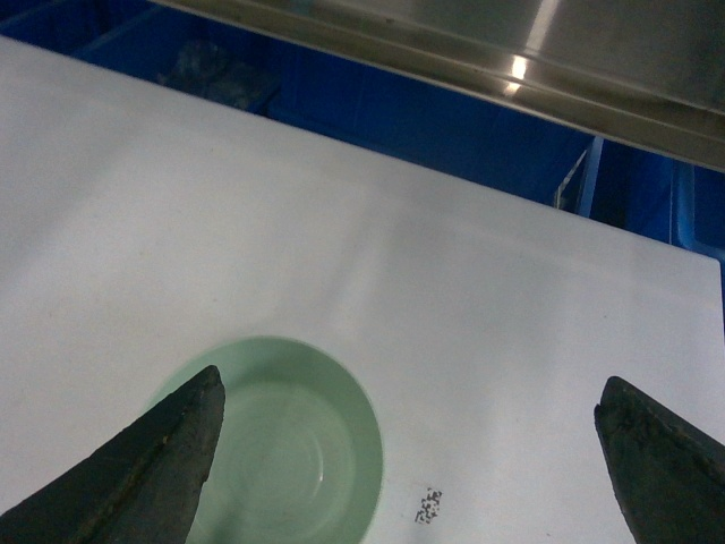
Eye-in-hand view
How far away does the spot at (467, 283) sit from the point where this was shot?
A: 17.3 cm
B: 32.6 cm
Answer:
B: 32.6 cm
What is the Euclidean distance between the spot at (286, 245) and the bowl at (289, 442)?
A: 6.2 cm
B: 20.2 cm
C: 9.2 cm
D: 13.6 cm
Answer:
D: 13.6 cm
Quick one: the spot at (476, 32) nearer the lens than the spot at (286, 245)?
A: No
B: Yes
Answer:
B: Yes
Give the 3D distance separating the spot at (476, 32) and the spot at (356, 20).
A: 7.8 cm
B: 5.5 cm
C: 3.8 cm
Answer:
A: 7.8 cm
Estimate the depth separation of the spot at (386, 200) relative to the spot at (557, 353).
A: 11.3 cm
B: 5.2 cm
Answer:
B: 5.2 cm
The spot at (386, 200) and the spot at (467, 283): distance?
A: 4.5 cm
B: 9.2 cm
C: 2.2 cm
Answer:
B: 9.2 cm
